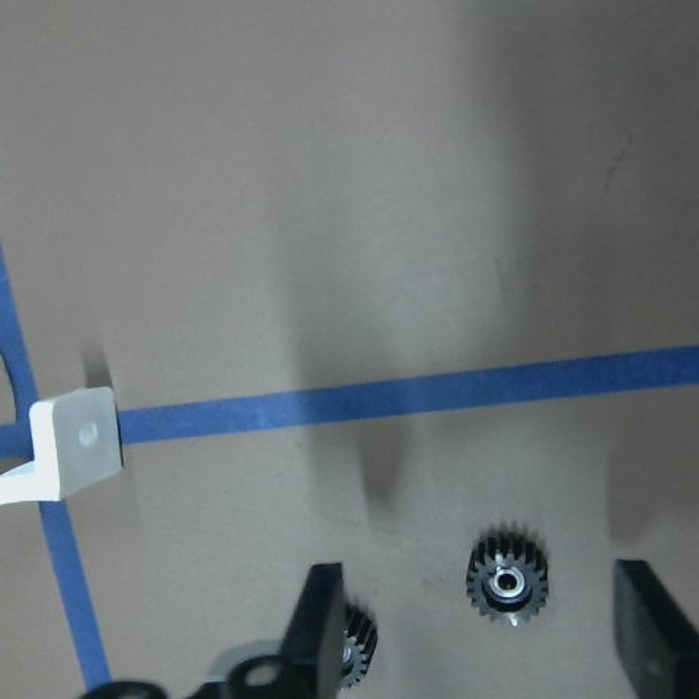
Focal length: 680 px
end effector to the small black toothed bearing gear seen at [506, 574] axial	0.02 m
